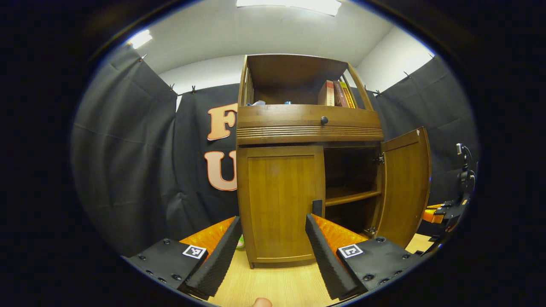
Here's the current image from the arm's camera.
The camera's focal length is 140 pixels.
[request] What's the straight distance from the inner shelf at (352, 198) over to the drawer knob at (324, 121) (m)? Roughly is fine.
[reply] About 0.34 m
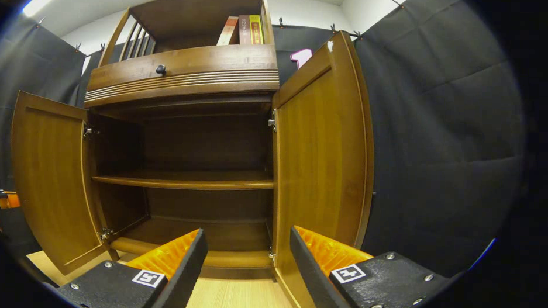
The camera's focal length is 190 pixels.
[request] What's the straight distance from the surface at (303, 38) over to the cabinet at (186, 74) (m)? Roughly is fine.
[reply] About 0.96 m
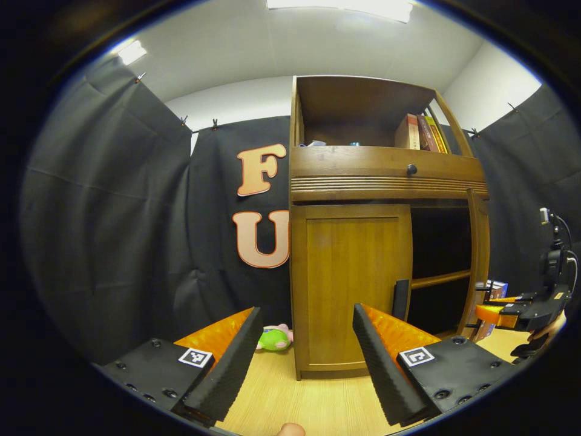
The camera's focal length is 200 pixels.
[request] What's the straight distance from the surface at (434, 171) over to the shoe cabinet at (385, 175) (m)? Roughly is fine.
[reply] About 0.16 m
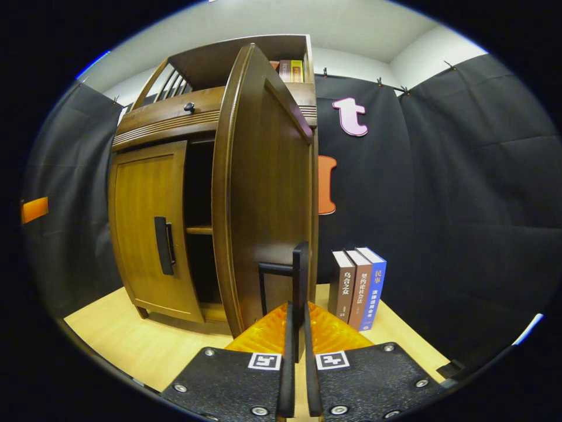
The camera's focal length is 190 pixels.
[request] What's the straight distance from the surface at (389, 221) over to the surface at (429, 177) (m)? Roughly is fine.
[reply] About 0.35 m
